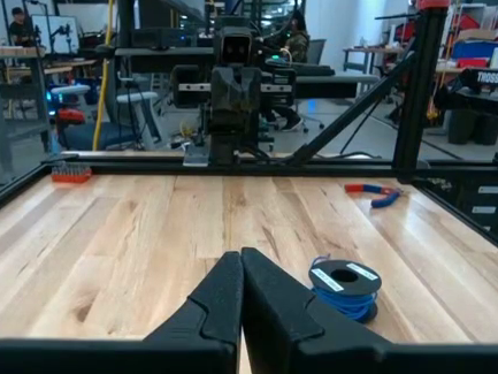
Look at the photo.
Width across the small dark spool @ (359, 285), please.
6.7 centimeters
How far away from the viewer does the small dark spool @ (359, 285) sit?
35.0 centimeters
